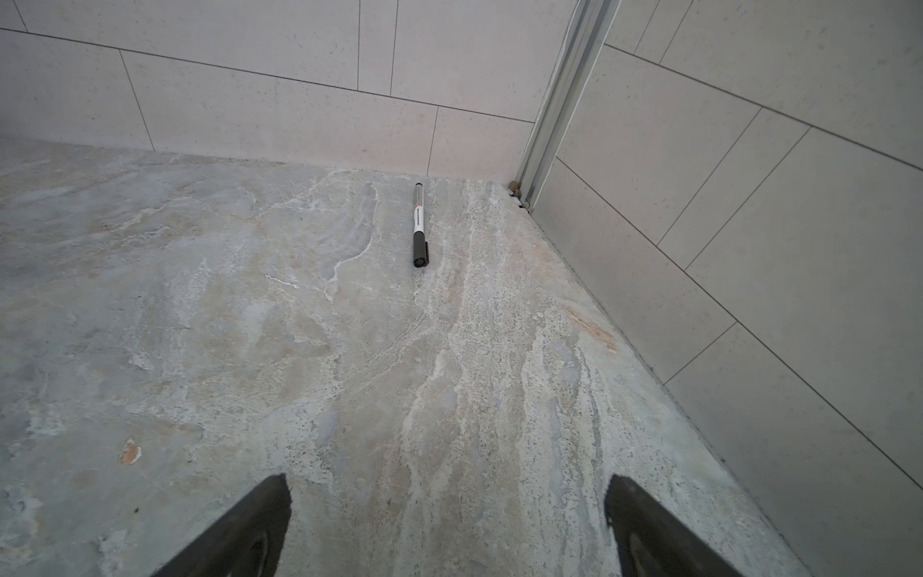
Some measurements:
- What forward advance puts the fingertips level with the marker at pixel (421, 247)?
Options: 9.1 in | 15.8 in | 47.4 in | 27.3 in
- 9.1 in
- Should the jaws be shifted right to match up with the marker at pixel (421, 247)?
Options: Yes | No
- No
